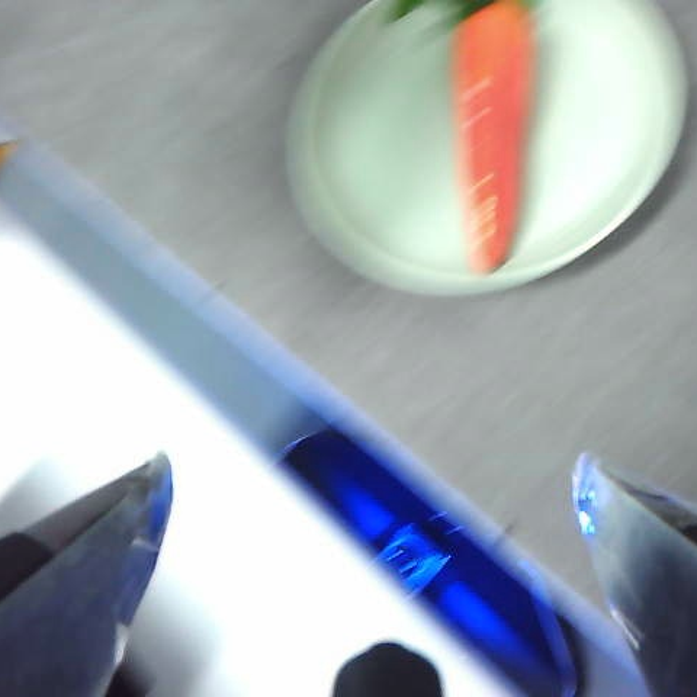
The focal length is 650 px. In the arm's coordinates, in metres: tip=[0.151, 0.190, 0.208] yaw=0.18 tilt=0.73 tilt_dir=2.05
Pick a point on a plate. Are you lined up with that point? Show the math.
Plate: pixel (584, 159)
Spot straight below the gripper: (479, 526)
Gap right in the image ≈ 0.064 m
Gap up in the image ≈ 0.185 m
Image right, in the arm's axes = (cos(yaw), sin(yaw)) = (cos(0.18), sin(0.18)) = (0.984, 0.179)
Image up, in the arm's axes = (-sin(yaw), cos(yaw)) = (-0.179, 0.984)
Move = gap right · image right + gap up · image up = 0.064 · (0.984, 0.179) + 0.185 · (-0.179, 0.984) = (0.030, 0.193) m
Goal = tip + move = (0.151, 0.190) + (0.030, 0.193) = (0.181, 0.383) m
Distance to move = √(0.030² + 0.193²) = 0.195 m
Lined up (within 0.02 m)? 0.195 ≥ 0.02, so no
